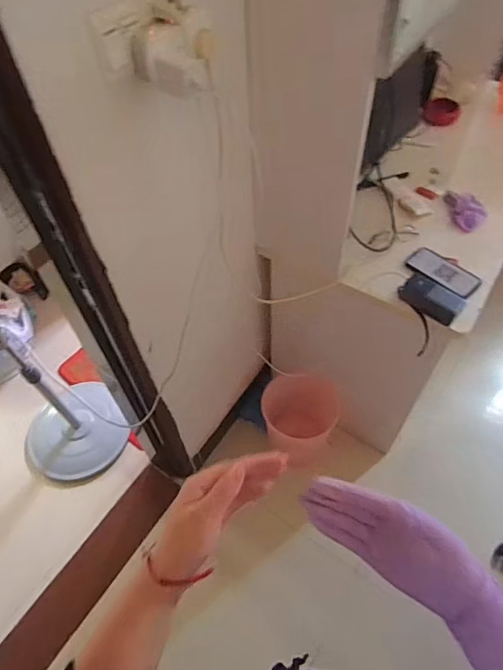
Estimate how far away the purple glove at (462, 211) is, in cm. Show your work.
Edge pixels: (447, 211), (486, 211)
Physical size: about 10.9 cm
Apparent size = 486 - 447 = 39 px
Focal length: about 440 px
Distance = focal length * physical size / apparent size = 440 * 10.9 / 39 = 123.0 cm
